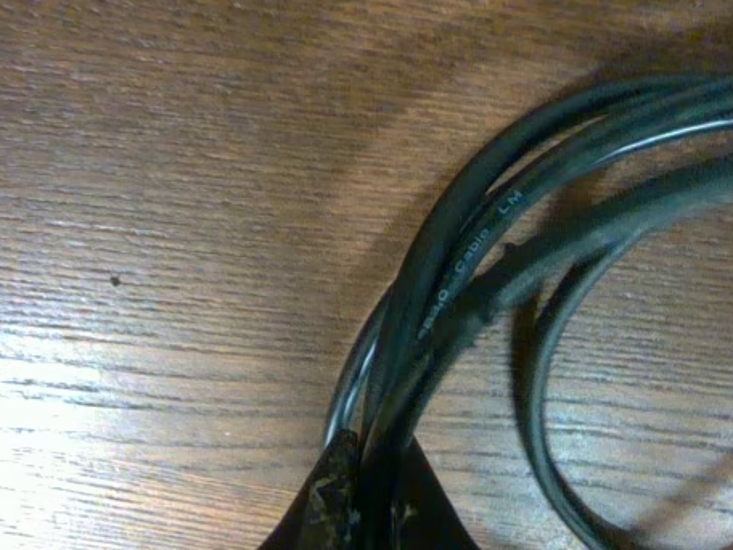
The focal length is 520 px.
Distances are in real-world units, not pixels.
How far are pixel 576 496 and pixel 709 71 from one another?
100 millimetres

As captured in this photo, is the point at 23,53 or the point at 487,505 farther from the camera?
the point at 487,505

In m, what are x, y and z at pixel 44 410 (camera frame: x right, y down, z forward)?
(-0.081, 0.034, 0.133)

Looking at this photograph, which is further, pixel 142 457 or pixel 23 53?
pixel 142 457

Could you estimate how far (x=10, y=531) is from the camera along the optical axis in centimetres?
14.5

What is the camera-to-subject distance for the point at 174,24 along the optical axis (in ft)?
0.341

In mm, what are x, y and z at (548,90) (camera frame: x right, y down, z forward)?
(36, -36, 102)

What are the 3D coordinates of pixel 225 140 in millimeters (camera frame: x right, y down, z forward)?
(-29, -28, 110)

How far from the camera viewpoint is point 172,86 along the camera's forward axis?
0.107m

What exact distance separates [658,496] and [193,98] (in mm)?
142

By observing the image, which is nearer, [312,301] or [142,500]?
[312,301]

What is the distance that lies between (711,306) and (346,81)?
92 mm

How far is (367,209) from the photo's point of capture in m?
0.111

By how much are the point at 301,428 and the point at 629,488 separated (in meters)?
0.082

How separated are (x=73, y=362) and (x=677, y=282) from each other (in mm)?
141

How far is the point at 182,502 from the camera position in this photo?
0.452ft

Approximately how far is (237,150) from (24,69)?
0.046 m

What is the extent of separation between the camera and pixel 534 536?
0.435ft

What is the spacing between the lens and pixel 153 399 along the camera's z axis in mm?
129

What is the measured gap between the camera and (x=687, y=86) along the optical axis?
0.098 m

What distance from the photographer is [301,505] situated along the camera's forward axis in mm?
68
